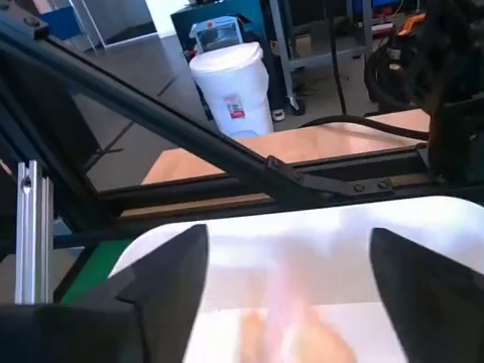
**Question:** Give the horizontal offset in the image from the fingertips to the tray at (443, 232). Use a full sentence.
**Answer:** Lining my fingers up with the tray at (443, 232) takes a sideways move of 7.7 cm right.

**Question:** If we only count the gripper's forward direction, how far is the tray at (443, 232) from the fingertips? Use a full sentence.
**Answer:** The remaining forward travel before the fingers are even with the tray at (443, 232) is 4.5 cm.

